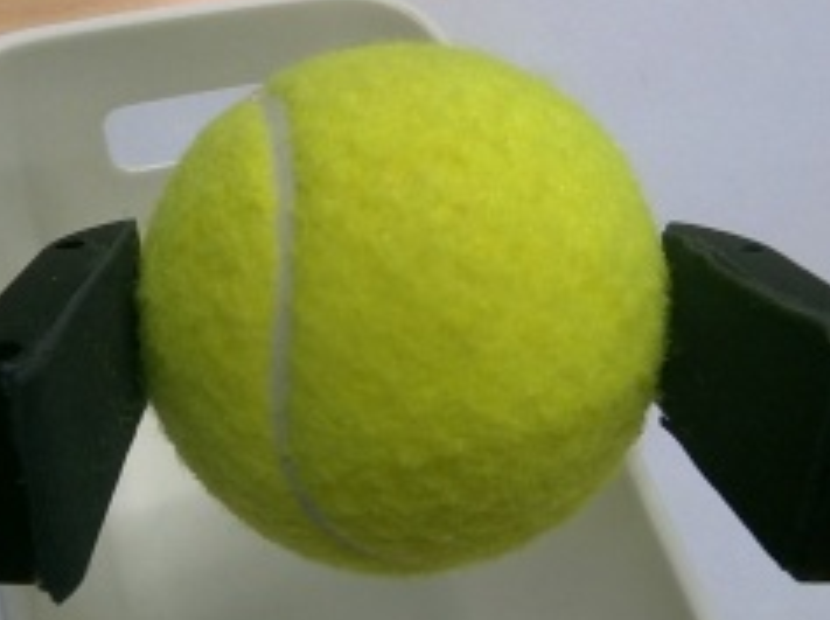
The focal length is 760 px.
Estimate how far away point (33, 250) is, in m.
0.174
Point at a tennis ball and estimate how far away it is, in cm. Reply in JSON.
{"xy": [404, 271], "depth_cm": 8.0}
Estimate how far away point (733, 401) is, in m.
0.091
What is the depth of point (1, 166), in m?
0.160
